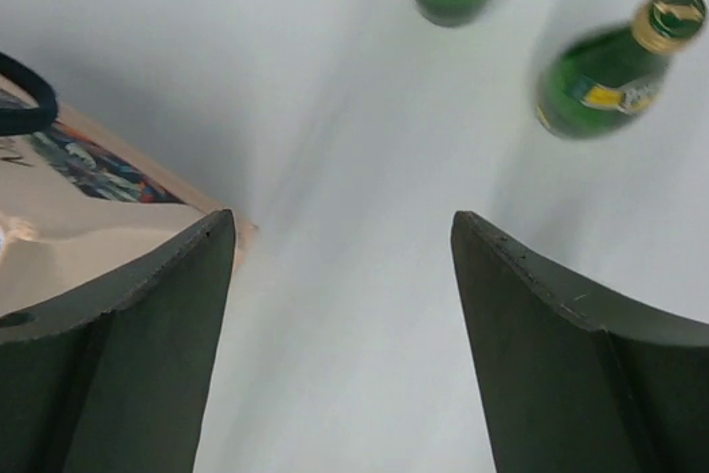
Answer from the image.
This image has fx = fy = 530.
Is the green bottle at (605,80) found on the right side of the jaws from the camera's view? Yes.
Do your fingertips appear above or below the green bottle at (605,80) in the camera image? The fingertips appear below the green bottle at (605,80) in the camera image.
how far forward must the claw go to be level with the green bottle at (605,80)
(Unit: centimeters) 14.0 cm ahead.
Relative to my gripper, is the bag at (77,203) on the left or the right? left
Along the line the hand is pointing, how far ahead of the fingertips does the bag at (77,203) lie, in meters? Approximately 0.065 m.
